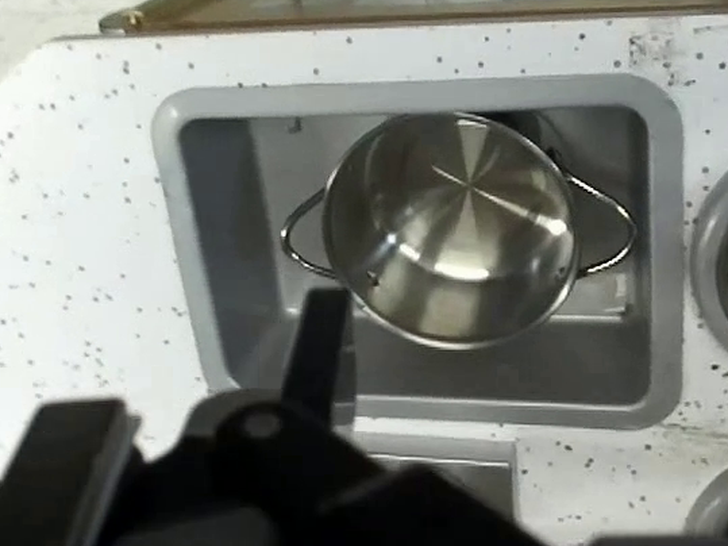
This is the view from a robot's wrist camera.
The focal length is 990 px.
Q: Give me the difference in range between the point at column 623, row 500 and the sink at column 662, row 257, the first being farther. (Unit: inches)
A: 3.2 in
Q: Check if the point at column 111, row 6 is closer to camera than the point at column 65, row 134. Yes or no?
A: No
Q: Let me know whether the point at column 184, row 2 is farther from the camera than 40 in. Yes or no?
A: No
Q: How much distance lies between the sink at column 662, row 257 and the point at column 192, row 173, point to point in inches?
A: 9.6 in
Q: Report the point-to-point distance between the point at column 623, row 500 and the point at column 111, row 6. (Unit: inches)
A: 34.4 in
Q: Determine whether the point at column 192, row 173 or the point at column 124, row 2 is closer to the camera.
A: The point at column 192, row 173
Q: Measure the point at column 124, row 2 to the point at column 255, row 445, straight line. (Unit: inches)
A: 44.2 in
